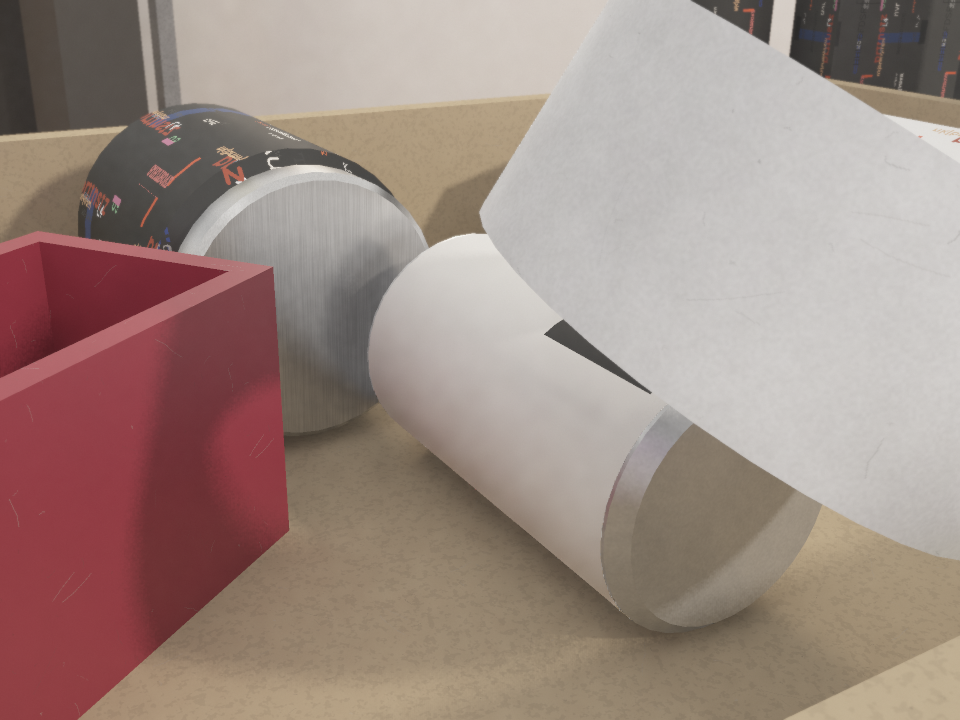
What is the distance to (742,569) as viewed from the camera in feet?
0.798

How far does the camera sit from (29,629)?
0.201 metres

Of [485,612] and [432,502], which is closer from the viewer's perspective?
[485,612]

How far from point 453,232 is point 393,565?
0.272m

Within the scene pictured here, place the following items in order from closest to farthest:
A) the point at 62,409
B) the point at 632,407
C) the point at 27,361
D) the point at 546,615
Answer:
the point at 62,409 < the point at 632,407 < the point at 546,615 < the point at 27,361

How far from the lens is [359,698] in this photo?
0.739 ft

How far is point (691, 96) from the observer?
0.499ft

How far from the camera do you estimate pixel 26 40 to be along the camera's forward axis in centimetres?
310.6

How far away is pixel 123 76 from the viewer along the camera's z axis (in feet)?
10.122

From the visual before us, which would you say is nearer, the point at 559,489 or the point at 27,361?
the point at 559,489

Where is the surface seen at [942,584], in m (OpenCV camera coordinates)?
(0.116, 0.056, 0.268)

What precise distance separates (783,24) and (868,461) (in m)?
3.352

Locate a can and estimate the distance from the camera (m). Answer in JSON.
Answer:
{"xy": [577, 444], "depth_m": 0.230}

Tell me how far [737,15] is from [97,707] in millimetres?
517

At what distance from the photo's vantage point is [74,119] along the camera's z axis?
3027 millimetres

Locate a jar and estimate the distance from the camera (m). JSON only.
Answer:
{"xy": [267, 219], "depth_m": 0.298}

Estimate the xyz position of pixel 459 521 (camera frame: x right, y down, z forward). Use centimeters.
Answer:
(-0.6, 4.4, 29.2)

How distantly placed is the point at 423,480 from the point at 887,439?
18.1 cm

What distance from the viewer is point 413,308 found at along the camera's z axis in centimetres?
29.4
